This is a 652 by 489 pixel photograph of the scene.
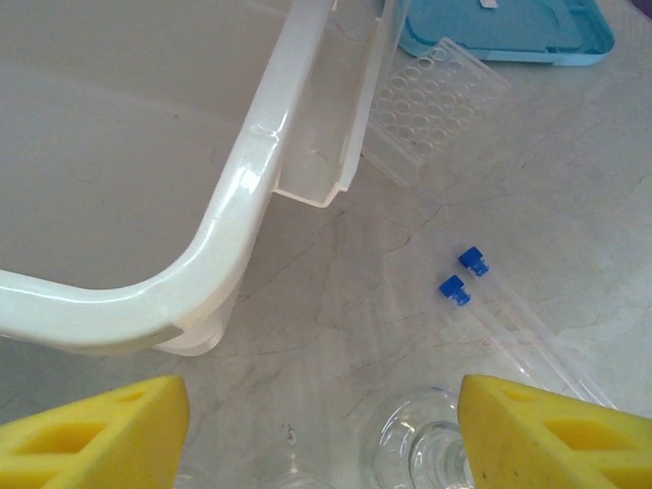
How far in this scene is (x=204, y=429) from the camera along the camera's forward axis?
0.765 ft

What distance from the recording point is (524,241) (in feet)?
1.04

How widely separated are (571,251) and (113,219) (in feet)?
1.15

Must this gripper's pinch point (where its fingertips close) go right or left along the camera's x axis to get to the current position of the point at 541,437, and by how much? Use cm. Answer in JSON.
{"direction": "right", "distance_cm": 3.4}

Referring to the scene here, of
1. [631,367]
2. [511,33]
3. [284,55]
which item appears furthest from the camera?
[511,33]

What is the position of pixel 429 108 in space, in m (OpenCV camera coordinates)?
(0.097, -0.122, 0.354)

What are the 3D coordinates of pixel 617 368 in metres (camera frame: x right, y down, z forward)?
(0.211, 0.087, 0.281)

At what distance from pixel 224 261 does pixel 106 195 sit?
0.23 metres

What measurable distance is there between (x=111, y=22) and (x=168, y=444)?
0.967 feet

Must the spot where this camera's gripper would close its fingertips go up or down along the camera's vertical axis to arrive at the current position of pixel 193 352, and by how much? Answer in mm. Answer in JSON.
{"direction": "down", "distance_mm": 28}

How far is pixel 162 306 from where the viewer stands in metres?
0.09

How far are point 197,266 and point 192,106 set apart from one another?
0.27 meters

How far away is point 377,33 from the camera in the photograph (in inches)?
6.75

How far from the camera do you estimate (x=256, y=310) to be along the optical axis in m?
0.27

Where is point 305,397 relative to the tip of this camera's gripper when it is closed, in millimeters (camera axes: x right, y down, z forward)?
(-10, 59, 155)

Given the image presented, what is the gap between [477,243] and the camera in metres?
0.31

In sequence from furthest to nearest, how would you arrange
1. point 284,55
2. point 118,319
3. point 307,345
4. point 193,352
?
point 307,345 > point 193,352 > point 284,55 > point 118,319

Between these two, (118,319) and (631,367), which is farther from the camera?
(631,367)

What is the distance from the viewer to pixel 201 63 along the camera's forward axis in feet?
0.94

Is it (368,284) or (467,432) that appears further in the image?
(368,284)

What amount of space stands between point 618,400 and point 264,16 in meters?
0.34

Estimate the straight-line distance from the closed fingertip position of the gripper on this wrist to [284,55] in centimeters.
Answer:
10.5

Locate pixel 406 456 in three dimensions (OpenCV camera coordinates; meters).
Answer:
(0.052, 0.127, 0.240)

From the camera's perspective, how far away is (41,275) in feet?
0.84

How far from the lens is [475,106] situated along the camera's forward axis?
36.4cm

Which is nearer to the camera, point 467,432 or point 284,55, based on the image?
point 467,432

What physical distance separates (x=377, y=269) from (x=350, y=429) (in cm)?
10.9
